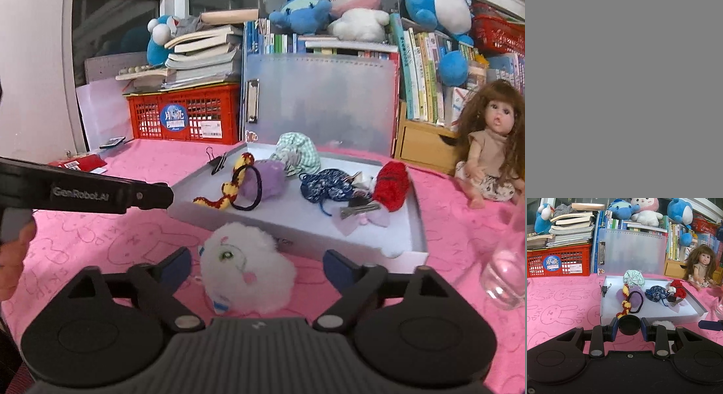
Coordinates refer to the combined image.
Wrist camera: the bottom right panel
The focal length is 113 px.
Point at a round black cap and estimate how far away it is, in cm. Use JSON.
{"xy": [629, 325], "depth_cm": 15.3}
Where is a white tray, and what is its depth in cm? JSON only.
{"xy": [683, 320], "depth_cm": 25.9}
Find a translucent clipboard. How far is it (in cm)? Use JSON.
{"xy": [632, 250], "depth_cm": 48.1}
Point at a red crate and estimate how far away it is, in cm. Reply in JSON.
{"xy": [556, 261], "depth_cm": 42.0}
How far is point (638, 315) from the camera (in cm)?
28.5
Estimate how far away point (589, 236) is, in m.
0.40
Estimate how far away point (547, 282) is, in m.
0.39
